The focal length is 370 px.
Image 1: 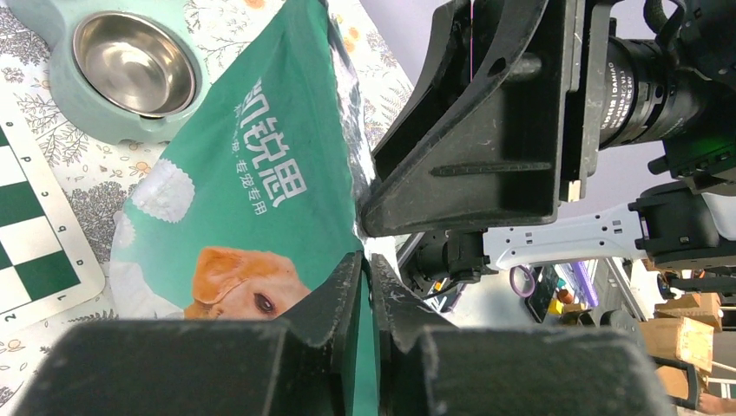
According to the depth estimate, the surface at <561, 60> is 138 millimetres from the camera.
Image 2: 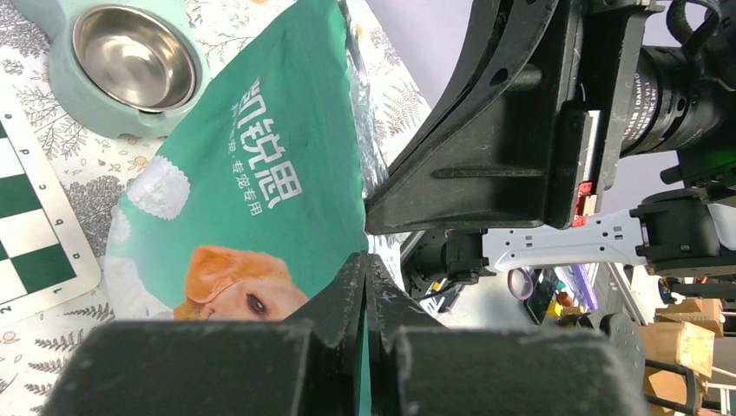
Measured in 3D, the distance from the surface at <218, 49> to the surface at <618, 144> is 521 millimetres.
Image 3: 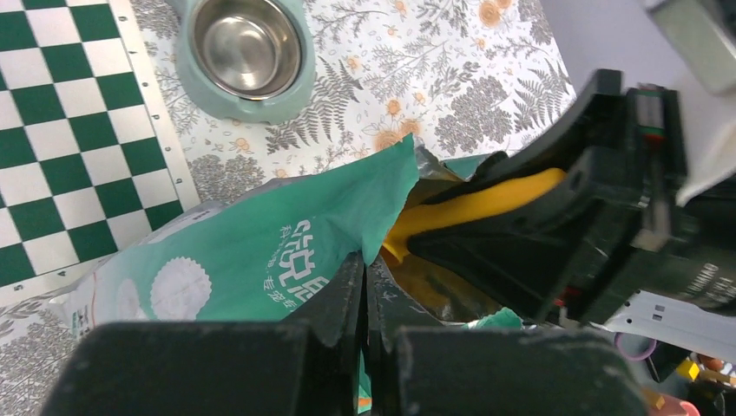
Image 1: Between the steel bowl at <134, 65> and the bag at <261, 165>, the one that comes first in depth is the bag.
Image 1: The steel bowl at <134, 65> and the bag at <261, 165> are 360 millimetres apart.
